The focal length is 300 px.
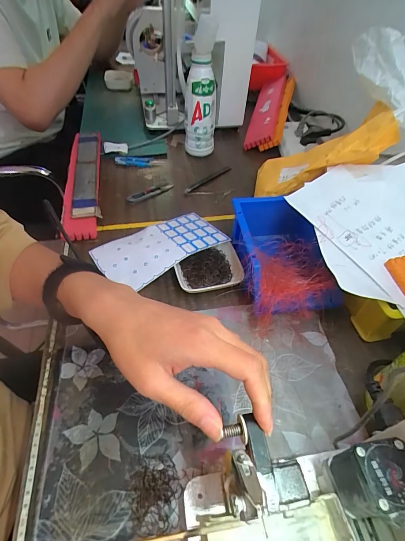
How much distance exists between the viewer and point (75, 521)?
274mm

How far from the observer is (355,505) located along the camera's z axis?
0.741 ft

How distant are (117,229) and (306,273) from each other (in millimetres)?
330

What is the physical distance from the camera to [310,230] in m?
0.424

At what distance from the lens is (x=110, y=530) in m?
0.272

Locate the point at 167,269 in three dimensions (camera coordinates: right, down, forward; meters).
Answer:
(-0.052, -0.001, 0.456)

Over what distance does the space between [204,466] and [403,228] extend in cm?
39.5

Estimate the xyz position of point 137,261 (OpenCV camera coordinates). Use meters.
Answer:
(-0.100, -0.014, 0.470)

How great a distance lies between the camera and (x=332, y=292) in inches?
15.79

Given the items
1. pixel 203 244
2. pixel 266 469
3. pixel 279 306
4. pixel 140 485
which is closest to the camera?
pixel 266 469

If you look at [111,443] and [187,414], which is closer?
[187,414]

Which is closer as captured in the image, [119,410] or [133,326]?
[133,326]

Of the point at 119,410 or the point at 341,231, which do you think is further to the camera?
the point at 341,231

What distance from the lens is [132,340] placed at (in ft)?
0.736

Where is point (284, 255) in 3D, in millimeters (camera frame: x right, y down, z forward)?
(115, -21, 429)

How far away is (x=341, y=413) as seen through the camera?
0.345 meters

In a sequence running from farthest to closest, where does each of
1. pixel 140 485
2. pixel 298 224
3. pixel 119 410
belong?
pixel 298 224, pixel 119 410, pixel 140 485

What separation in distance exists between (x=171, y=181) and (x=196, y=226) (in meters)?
0.163

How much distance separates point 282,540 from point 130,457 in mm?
154

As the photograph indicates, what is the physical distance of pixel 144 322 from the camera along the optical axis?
22.7cm

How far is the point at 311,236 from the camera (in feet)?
1.374

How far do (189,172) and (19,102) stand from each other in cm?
35.8

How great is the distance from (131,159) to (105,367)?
46.8 cm
